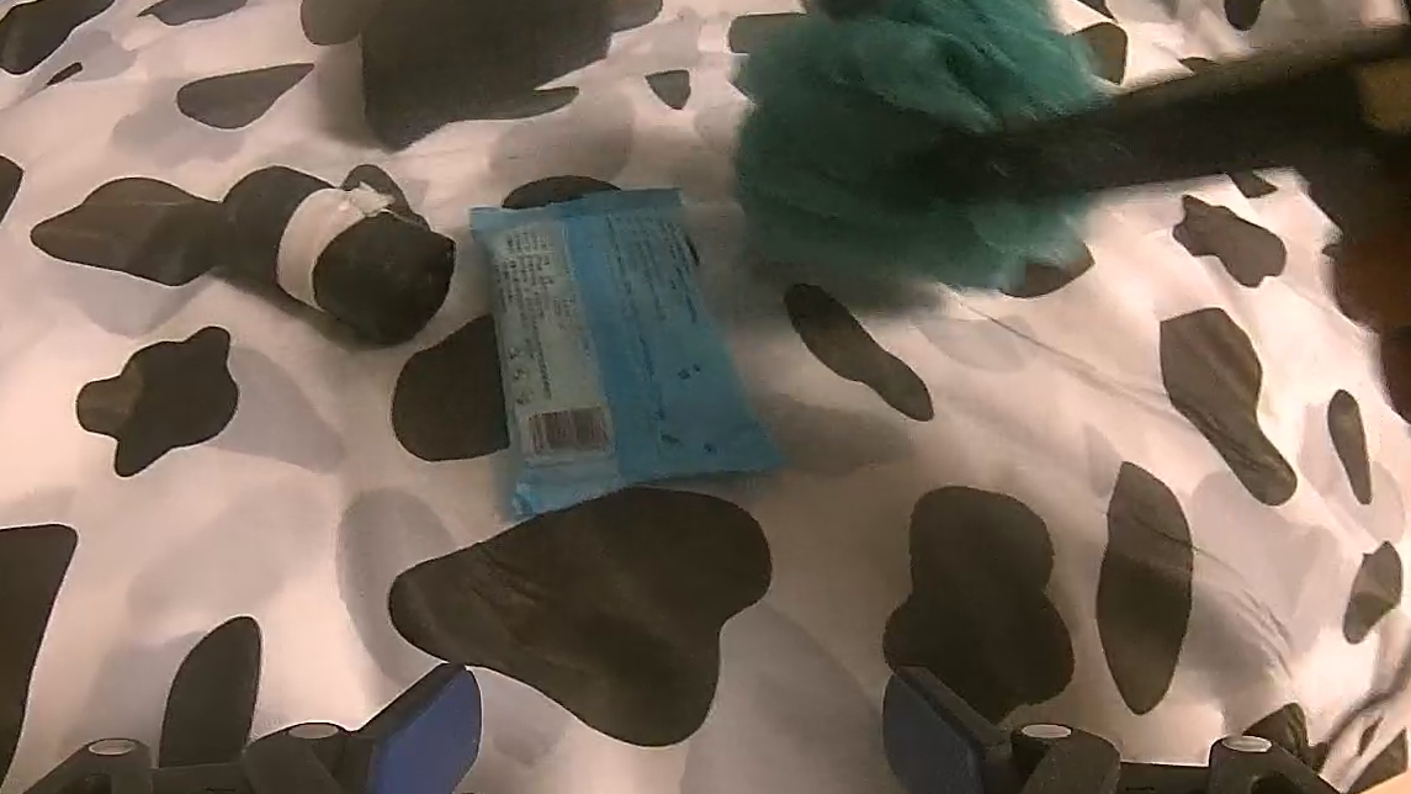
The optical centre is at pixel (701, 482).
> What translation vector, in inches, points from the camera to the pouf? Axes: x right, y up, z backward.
(2.4, 3.9, -9.2)
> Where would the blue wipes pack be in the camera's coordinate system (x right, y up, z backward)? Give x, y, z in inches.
(-0.8, 1.6, -11.4)
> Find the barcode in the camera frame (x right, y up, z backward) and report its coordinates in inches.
(-1.3, 0.5, -10.7)
